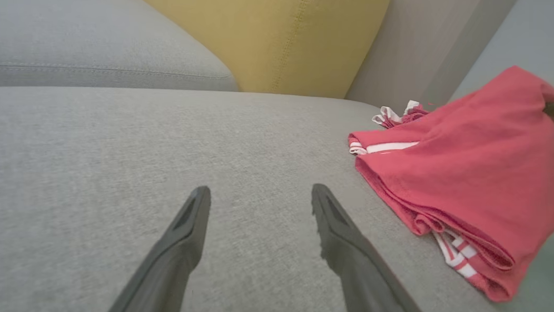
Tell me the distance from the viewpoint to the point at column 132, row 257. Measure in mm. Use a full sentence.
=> The point at column 132, row 257 sits 112 mm from the camera.
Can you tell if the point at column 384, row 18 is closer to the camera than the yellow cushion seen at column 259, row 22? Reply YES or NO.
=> NO
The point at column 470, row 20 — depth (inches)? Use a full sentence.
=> Looking through the camera, the point at column 470, row 20 is about 22.0 in away.
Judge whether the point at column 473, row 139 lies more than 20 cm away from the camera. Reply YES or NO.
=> YES
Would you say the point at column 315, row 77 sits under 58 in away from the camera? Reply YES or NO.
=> YES
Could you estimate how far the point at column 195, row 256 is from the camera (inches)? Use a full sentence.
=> Along the camera's viewing axis, the point at column 195, row 256 is 3.1 in out.
